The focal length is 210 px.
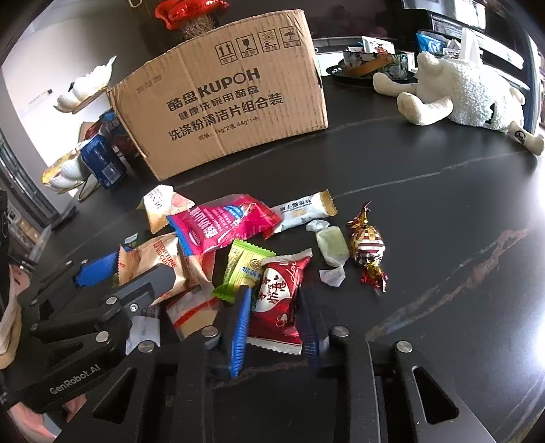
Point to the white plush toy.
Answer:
(470,94)

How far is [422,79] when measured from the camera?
21.7 centimetres

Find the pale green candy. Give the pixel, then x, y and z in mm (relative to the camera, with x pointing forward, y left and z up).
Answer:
[332,246], at (134, -39, -16)

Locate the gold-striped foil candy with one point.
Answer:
[369, 246]

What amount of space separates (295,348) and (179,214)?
0.127 m

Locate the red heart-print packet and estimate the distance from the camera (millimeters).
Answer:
(280, 303), 107 millimeters

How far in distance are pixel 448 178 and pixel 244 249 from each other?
19.7 cm

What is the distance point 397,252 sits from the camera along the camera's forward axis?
12.6 centimetres

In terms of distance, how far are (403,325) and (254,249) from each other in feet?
0.349

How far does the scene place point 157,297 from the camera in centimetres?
11.3

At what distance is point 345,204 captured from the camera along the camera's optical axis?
0.164 m

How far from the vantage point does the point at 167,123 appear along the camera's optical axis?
0.202 metres

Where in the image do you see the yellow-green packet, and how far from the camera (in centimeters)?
(245,268), 13.4 centimeters

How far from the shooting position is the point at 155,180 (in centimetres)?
28.6

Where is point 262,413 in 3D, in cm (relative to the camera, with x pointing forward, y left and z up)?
(8.5, 0.6, -10.7)

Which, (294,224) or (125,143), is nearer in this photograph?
(294,224)

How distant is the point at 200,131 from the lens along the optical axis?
219mm

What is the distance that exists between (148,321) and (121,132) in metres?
0.381

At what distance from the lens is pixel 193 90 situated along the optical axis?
17.9 centimetres

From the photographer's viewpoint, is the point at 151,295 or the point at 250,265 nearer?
the point at 151,295

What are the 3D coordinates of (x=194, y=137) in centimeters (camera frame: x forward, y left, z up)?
(22.3, 8.9, 9.8)

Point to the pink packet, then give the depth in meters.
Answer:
(226, 227), 0.147 meters

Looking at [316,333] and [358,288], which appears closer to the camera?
[316,333]
